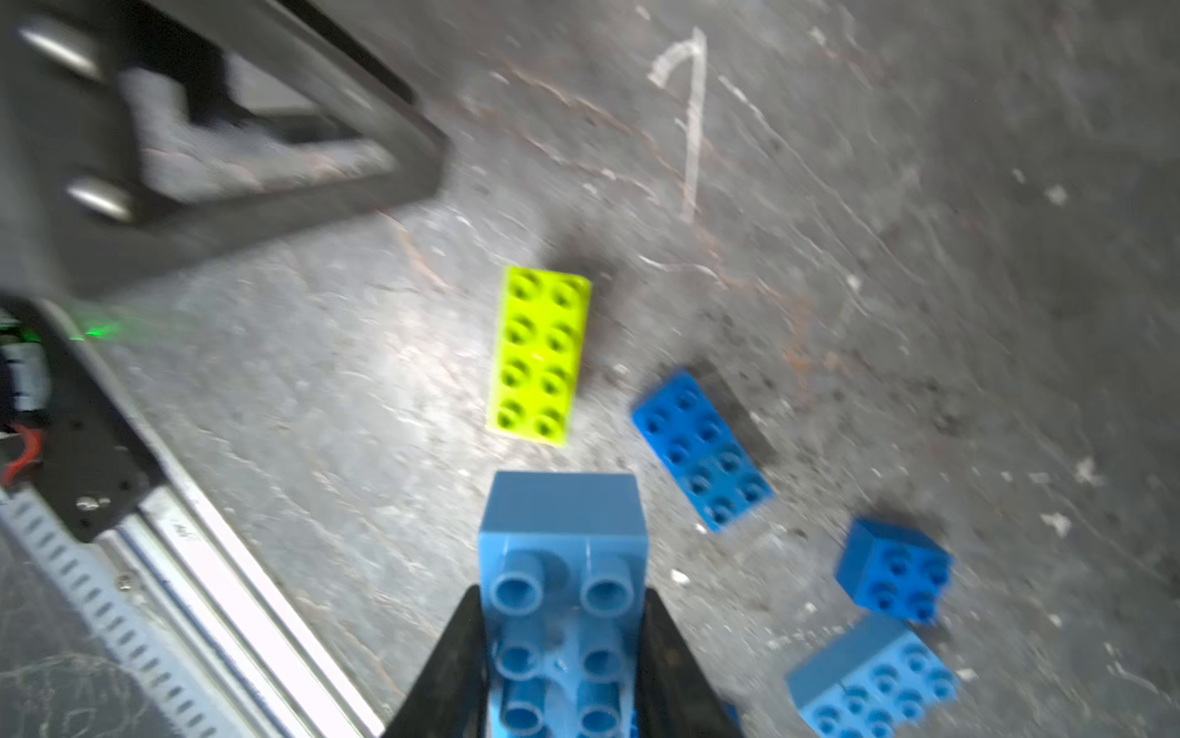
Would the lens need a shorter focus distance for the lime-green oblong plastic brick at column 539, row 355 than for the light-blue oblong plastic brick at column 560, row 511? no
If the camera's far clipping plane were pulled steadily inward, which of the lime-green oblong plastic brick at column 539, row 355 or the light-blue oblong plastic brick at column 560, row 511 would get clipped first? the lime-green oblong plastic brick
